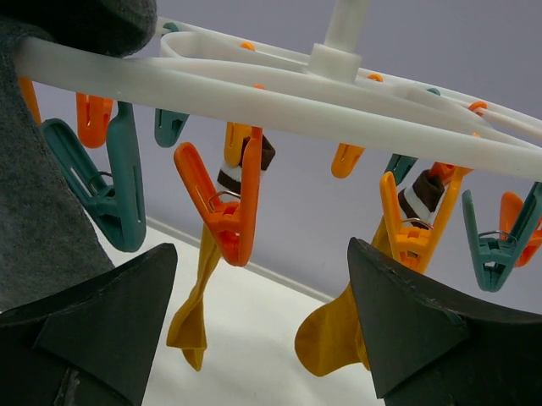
Is the camera closer to the point at (132, 227) than to the point at (367, 199)? (yes/no)
Answer: yes
Say the depth of the point at (196, 374). I need it in inches. Round it. Write numbers in words.
Answer: eighteen inches
Checking: how far is the point at (159, 325) from my camera right now, in inches? Round it. Write numbers in words.
Answer: five inches
From the camera, how far is the point at (458, 156), in inches? Round it. Write numbers in words.
Answer: five inches
Camera distance of the point at (341, 232), in inches? Round it. Write numbers in words.
Answer: twenty-two inches
